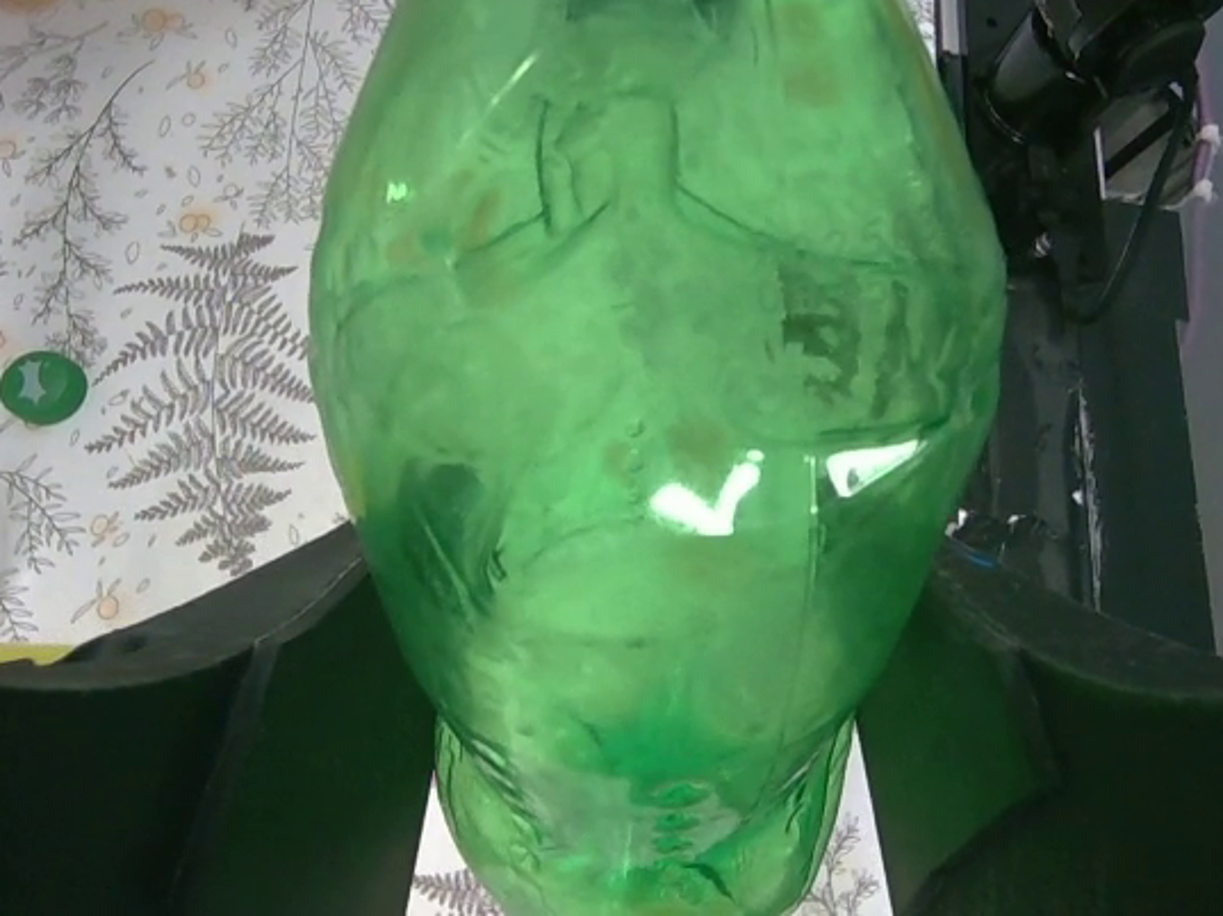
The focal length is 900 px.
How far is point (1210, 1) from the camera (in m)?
0.36
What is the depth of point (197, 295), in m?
0.40
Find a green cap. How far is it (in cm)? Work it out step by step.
Position in the image: (44, 386)
Endpoints: (15, 360), (72, 416)
Span in pixels = √((72 − 15)² + (416 − 360)²) = 80 px
Real span ≈ 3.2 cm
Depth = focal length × real span / span in pixels = 900 × 3.2 / 80 = 36.0 cm
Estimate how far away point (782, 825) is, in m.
0.10
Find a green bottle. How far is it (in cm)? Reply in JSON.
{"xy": [657, 299], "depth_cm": 6.4}
